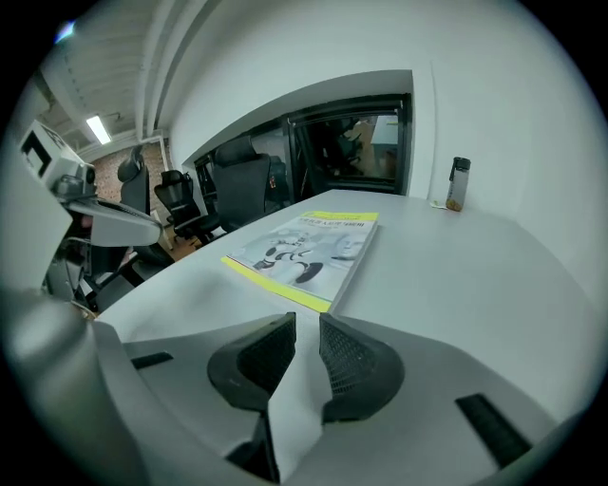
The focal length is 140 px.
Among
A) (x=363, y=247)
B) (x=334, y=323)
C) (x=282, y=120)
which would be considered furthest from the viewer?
(x=282, y=120)

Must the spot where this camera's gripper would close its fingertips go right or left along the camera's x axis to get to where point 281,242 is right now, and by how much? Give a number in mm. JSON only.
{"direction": "left", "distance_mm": 34}

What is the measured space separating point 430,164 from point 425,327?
711mm

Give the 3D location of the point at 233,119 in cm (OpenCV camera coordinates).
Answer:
(-62.6, -108.7, 92.1)

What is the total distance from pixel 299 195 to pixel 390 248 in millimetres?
1257

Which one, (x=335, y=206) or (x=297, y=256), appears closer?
(x=297, y=256)

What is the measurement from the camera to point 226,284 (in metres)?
0.179

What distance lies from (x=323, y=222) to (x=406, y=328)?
0.772 feet

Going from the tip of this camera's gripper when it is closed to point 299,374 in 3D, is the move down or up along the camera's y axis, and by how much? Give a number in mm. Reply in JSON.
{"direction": "down", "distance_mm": 42}

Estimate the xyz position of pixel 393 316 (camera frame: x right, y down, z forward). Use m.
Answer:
(0.083, 0.068, 0.115)

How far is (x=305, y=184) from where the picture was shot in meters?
1.365

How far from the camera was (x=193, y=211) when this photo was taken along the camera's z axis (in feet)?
4.765

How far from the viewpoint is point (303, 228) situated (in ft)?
0.924

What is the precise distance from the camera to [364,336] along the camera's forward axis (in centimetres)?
6.5

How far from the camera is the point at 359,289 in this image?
0.498ft

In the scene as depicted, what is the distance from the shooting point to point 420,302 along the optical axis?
12.2cm

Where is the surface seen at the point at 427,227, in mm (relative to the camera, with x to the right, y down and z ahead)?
(284, -41, 274)

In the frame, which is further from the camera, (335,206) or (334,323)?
(335,206)

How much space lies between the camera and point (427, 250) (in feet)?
0.650

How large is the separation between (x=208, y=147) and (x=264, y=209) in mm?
1619

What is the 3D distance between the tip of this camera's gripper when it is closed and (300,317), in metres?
0.027

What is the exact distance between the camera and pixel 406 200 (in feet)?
1.639

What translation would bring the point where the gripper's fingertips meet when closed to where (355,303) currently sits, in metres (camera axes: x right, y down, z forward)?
(0.058, 0.006, 0.030)

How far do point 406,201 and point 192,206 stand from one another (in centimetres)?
205.4

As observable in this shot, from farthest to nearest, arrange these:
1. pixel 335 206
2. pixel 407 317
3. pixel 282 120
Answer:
pixel 282 120 → pixel 335 206 → pixel 407 317

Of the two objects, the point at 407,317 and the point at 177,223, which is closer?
the point at 407,317

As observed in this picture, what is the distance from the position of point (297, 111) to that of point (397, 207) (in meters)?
1.095
